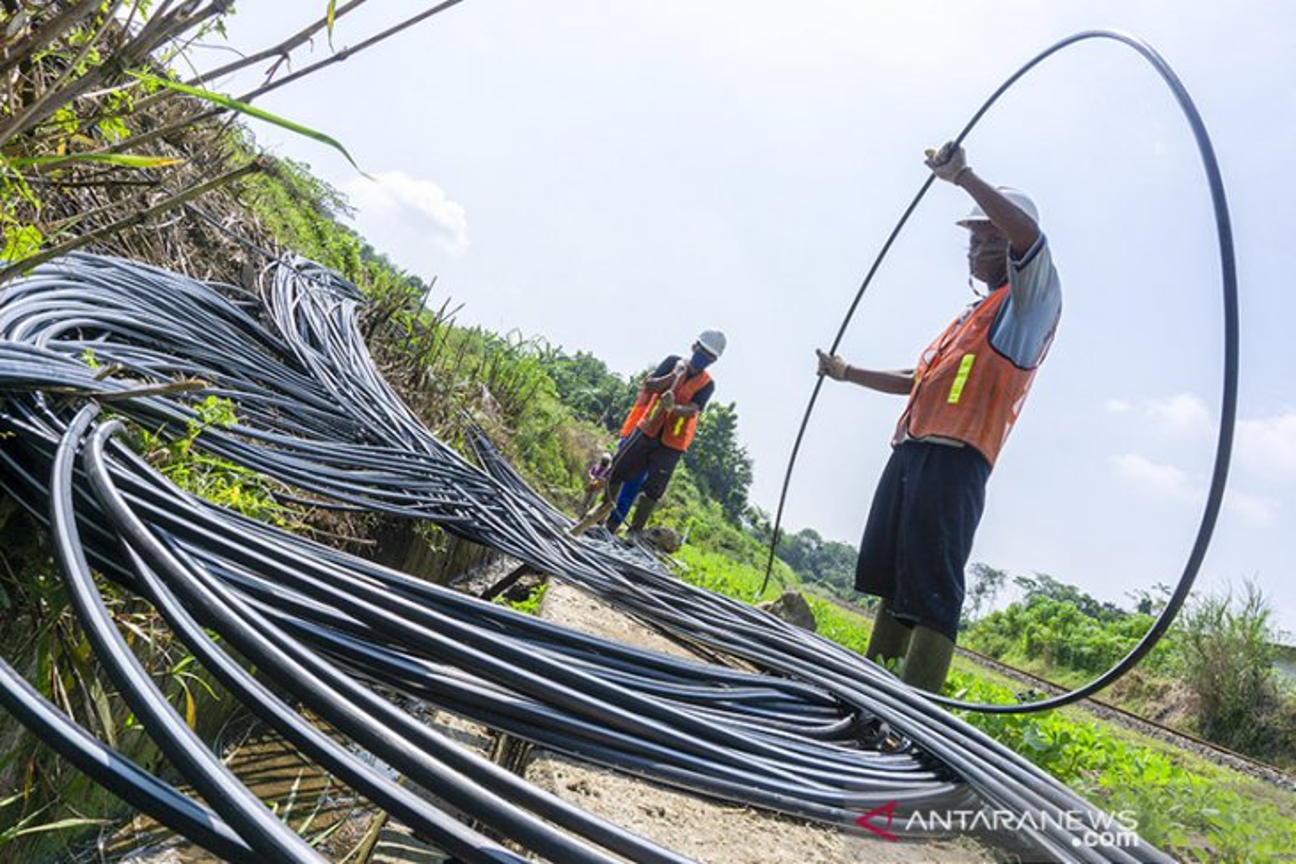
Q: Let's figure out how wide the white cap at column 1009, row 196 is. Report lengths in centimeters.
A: 19.3 cm.
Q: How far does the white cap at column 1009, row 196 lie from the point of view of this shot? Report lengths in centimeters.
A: 364.4 cm.
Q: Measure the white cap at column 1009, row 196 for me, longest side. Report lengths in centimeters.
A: 28.9 cm.
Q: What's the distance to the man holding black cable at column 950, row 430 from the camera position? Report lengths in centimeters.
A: 350.7 cm.
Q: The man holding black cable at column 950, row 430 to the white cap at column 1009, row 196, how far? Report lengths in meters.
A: 0.904 m.
